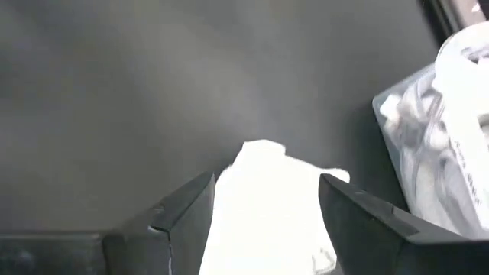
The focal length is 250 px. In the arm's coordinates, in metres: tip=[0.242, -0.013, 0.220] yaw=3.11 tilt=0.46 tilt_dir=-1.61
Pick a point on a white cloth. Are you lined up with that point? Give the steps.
White cloth: at (263, 206)
Going straight down, the gripper lands at: (254, 169)
Offset right in the picture: about 0.012 m
Offset up in the picture: about -0.046 m
Picture right, in the arm's axes = (cos(yaw), sin(yaw)) = (cos(3.11), sin(3.11)) = (-1.000, 0.032)
Picture up, in the arm's axes = (-sin(yaw), cos(yaw)) = (-0.032, -1.000)
Move = offset right * picture right + offset up * picture up = 0.012 * (-1.000, 0.032) + (-0.046) * (-0.032, -1.000) = (-0.011, 0.046) m
New position = tip + move = (0.242, -0.013) + (-0.011, 0.046) = (0.231, 0.033) m
Length of the move = sqrt((-0.011)^2 + 0.046^2) = 0.047 m
Lined up (within 0.02 m)? 0.047 >= 0.02, so no
